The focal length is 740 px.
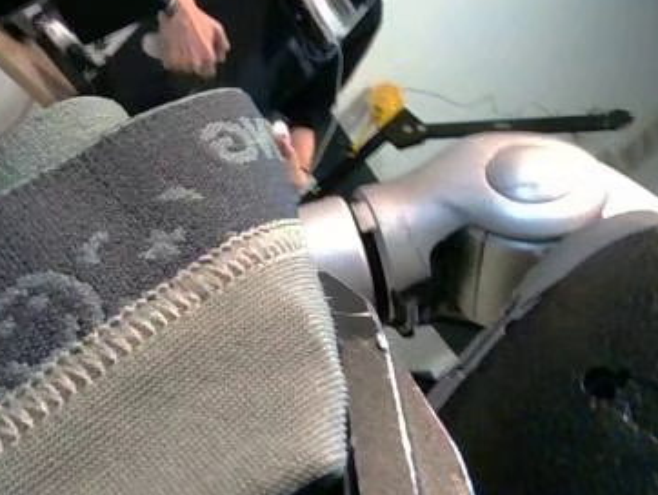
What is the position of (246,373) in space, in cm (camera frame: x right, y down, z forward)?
(-0.7, 1.1, 6.5)

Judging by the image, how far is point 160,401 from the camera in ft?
0.204

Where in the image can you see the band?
[20, 332]

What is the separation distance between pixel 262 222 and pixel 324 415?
1.8cm

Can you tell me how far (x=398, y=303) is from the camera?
36.9 centimetres

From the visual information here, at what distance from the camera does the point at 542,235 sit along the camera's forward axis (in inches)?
12.87

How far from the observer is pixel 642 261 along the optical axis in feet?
0.863

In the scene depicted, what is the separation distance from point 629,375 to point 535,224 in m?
0.101

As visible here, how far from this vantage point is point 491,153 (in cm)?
34.2

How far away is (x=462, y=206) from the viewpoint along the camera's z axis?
1.120 ft

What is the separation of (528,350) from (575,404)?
2.6cm

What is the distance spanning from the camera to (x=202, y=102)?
0.082 meters

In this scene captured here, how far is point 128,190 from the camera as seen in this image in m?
0.068

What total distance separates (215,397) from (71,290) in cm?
1.6

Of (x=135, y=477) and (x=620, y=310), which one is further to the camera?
(x=620, y=310)

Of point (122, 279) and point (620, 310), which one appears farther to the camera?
point (620, 310)

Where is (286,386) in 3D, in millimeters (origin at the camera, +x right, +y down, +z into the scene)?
(-4, 12, 66)
